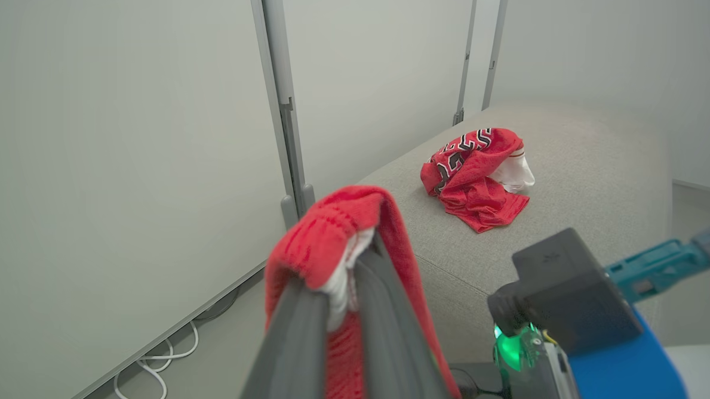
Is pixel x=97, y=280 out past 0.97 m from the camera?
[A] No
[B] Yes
[A] No
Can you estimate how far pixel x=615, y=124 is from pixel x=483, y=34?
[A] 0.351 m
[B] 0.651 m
[B] 0.651 m
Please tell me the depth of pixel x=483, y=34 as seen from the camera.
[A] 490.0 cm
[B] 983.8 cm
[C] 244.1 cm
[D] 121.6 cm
[D] 121.6 cm
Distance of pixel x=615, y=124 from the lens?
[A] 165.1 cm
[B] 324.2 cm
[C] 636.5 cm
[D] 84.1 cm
[D] 84.1 cm
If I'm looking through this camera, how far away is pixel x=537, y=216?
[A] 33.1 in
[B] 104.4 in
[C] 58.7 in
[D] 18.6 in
[D] 18.6 in
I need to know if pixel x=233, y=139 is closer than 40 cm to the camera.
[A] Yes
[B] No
[B] No
